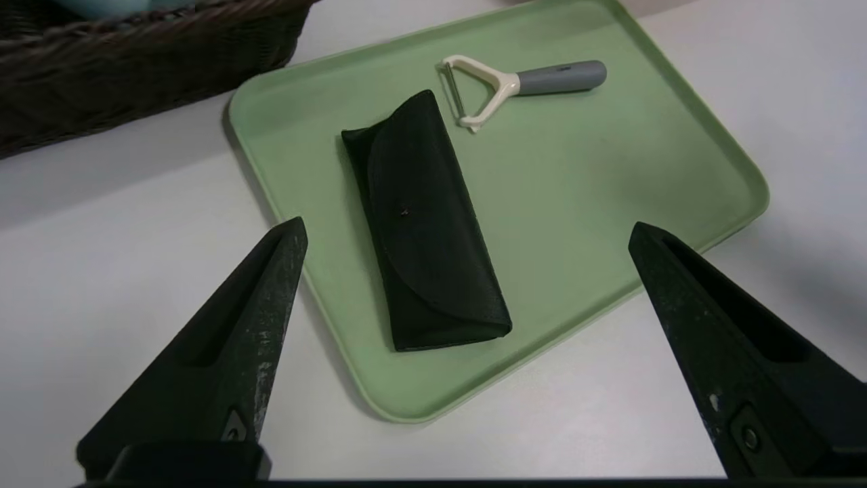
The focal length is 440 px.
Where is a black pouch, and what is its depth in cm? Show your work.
Position in the image: (424, 224)
Opposite edges: (382, 120), (456, 345)
Size in pixels = sqrt((456 - 382)^2 + (345 - 120)^2) = 237 px
Actual size: about 15.5 cm
Depth = focal length * actual size / size in pixels = 440 * 15.5 / 237 = 28.8 cm
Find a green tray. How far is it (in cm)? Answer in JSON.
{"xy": [609, 204], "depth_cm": 34.4}
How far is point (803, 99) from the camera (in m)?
0.44
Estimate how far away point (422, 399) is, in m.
0.27
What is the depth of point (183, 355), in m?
0.07
